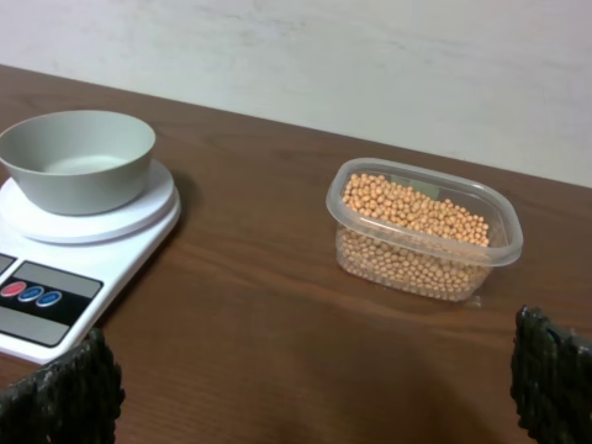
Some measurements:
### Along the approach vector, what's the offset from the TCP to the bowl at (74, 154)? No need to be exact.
Projected onto the approach axis, the distance from the fingertips to the bowl at (74, 154) comes to 298 mm.

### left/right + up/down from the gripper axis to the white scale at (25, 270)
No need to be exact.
The in-plane displacement from the gripper axis to the white scale at (25, 270) amounts to 205 mm left and 85 mm down.

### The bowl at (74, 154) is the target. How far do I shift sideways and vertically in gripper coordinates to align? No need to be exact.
The alignment correction needed for the bowl at (74, 154) in the end effector's frame is 219 mm left and 30 mm down.

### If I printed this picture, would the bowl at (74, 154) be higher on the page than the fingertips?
Yes.

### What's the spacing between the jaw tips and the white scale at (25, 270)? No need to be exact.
Straight-line range from the fingertips to the white scale at (25, 270): 284 mm.

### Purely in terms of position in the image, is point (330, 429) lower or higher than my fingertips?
In the image, point (330, 429) appears lower than the fingertips.

